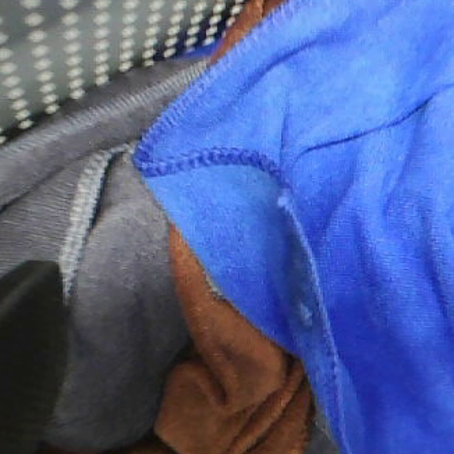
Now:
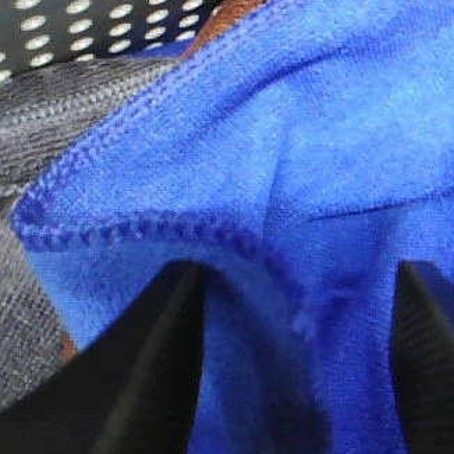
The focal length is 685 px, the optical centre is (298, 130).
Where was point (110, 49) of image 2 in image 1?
[164, 55]
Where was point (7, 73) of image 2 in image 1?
[107, 77]
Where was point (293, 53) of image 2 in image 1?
[287, 46]
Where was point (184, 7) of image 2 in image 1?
[210, 22]
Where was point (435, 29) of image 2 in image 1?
[375, 21]
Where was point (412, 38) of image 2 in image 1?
[361, 28]
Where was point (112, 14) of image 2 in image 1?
[169, 32]
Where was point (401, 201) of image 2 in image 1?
[364, 131]
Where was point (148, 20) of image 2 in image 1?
[188, 33]
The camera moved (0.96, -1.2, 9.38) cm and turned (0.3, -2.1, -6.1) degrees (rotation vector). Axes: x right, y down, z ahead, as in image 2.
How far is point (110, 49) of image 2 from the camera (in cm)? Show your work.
Same point in image 1: (164, 55)
Lens distortion: small
With the camera's turn undone = (164, 55) rotated by (-0.3, 2.1, 6.1) degrees = (198, 47)
Disparity in x = 198 - 110 = 88 px
Pixels from centre = 198 - 298 = -100 px
Depth = (focal length × move right - pixels from centre × move ahead) / disparity = (685 × 0.96 - (-100) × 9.38) / 88 = (657.6 - (-938)) / 88 = 1595.6 / 88 = 18.1 cm
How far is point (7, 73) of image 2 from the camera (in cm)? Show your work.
Same point in image 1: (107, 77)
Lens distortion: small
With the camera's turn undone = (107, 77) rotated by (-0.3, 2.1, 6.1) degrees = (140, 63)
Disparity in x = 140 - 7 = 133 px
Pixels from centre = 140 - 298 = -158 px
Depth = (focal length × move right - pixels from centre × move ahead) / disparity = (685 × 0.96 - (-158) × 9.38) / 133 = (657.6 - (-1482.04)) / 133 = 2139.64 / 133 = 16.1 cm
